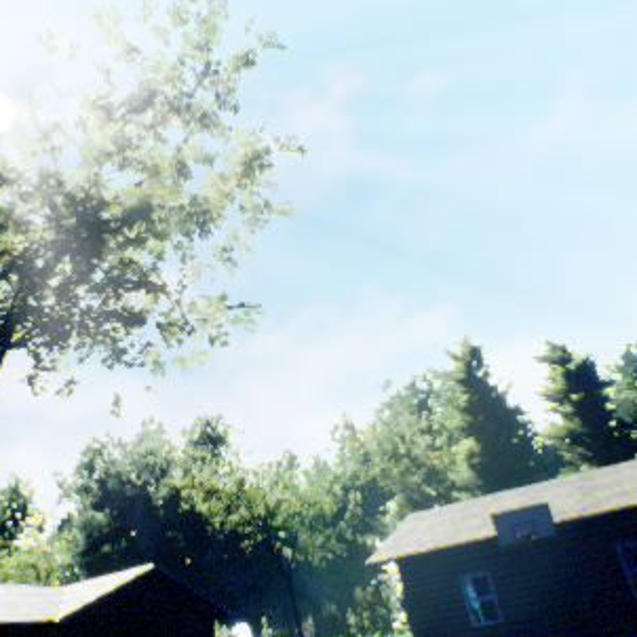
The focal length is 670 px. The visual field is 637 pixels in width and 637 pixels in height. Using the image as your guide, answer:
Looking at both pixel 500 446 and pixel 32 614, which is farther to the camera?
pixel 500 446

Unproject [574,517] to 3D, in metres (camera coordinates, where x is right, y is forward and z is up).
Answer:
(7.71, 21.77, -6.15)

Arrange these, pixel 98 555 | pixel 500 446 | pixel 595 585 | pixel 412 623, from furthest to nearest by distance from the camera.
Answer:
pixel 98 555, pixel 500 446, pixel 412 623, pixel 595 585

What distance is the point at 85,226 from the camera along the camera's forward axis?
51.1 feet

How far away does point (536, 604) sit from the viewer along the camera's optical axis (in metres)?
22.5

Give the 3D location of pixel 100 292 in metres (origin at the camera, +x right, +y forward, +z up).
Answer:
(-7.99, 23.68, 0.92)

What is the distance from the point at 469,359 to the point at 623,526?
129 feet

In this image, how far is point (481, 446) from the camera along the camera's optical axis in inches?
2224

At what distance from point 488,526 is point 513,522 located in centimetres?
185

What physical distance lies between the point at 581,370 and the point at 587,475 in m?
36.4

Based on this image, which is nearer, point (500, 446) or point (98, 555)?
point (500, 446)

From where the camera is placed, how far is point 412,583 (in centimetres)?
2429

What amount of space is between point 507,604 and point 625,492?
5.23 m

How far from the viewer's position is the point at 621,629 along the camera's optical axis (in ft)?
70.4

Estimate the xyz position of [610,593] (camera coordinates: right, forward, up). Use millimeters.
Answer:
(8796, 21855, -8476)

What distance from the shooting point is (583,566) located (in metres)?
22.4

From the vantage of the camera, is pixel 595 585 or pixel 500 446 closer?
pixel 595 585

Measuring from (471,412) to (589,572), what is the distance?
123ft

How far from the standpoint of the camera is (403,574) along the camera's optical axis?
80.4 ft

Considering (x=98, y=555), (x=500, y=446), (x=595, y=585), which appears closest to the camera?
(x=595, y=585)

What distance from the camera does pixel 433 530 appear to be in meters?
25.7

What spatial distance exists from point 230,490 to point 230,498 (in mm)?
1024

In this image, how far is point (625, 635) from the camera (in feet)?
69.7
